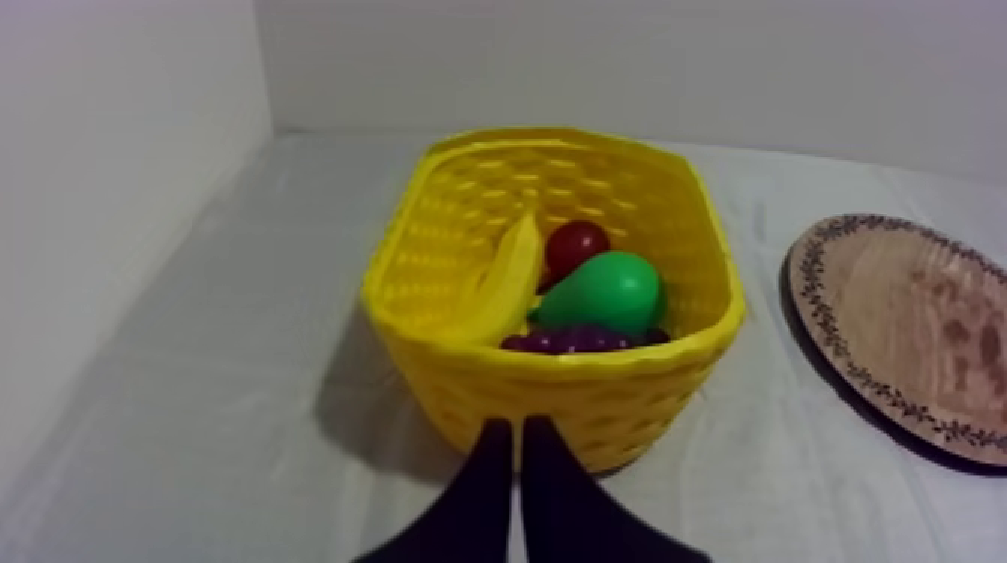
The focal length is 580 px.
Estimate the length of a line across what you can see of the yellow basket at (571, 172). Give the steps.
Actual size ≈ 17.8 cm
Edge pixels: (369, 267), (739, 324)
Size in pixels = √((739 - 369)² + (324 - 267)²) = 374 px
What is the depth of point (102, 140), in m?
0.366
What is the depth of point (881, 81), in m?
0.555
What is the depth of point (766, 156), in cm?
60.9
